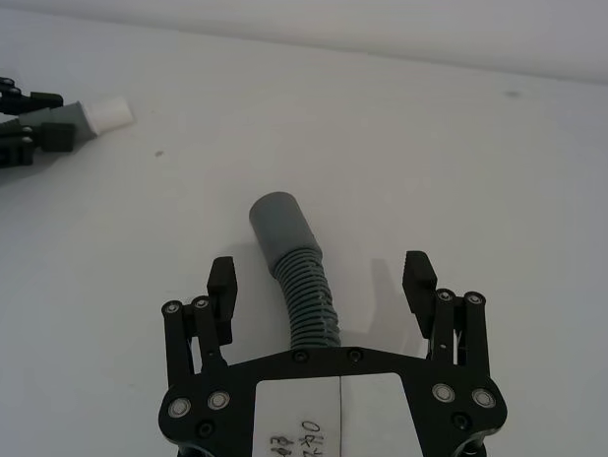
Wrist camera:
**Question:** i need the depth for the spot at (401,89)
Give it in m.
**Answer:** 0.284

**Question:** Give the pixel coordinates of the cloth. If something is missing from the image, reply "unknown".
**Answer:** unknown

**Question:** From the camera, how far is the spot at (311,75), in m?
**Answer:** 0.291

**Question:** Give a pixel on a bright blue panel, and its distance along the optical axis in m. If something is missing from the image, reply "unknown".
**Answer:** unknown

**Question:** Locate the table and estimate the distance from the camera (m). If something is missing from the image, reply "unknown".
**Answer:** (500,158), 0.249 metres

